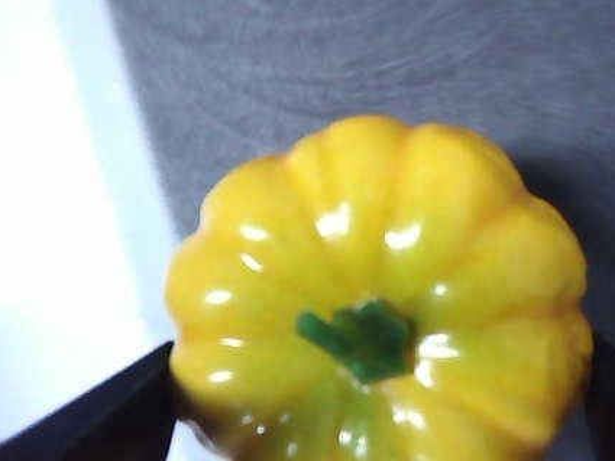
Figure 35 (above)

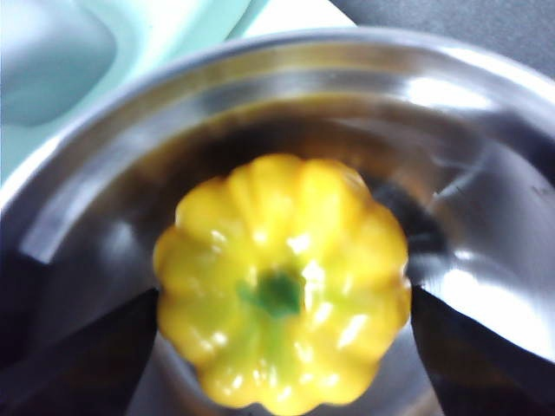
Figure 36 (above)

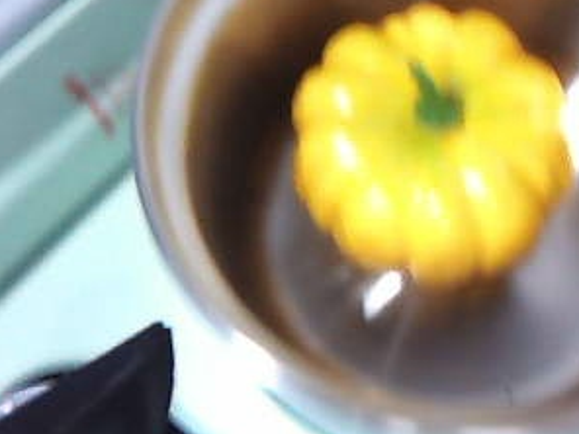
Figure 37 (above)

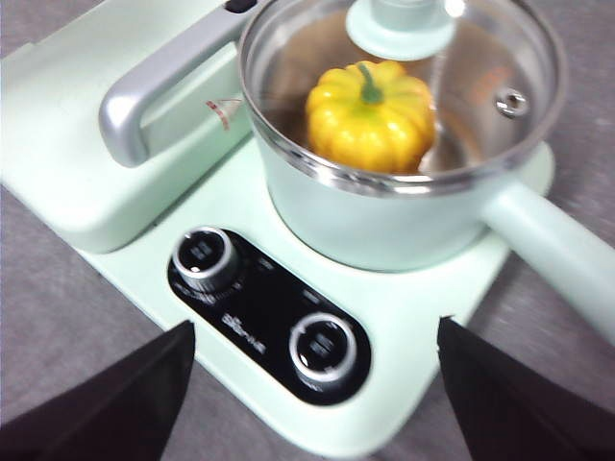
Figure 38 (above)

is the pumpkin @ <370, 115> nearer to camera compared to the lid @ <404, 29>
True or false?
False

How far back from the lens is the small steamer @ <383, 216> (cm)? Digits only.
20.1

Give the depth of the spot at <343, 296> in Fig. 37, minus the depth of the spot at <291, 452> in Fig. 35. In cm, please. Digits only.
17.0

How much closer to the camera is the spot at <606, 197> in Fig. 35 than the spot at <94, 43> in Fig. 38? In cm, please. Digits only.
15.4

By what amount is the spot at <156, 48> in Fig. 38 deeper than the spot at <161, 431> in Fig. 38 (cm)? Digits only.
21.0

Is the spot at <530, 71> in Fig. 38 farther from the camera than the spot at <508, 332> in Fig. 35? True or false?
True

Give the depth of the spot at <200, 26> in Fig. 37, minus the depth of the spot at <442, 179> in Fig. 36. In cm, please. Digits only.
9.0

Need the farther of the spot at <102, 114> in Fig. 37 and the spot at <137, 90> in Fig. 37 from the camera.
spot at <102, 114> in Fig. 37

